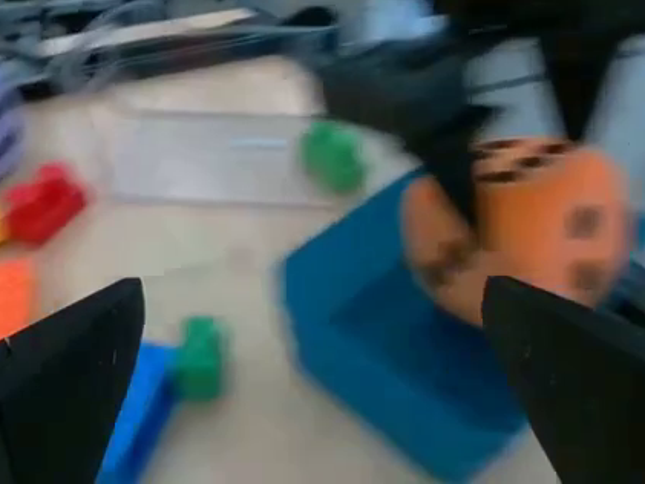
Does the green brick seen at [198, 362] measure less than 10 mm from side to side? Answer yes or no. no
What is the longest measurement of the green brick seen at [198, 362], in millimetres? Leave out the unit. 43
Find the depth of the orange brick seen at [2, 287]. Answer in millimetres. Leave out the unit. 297
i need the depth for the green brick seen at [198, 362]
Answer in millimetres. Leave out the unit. 244
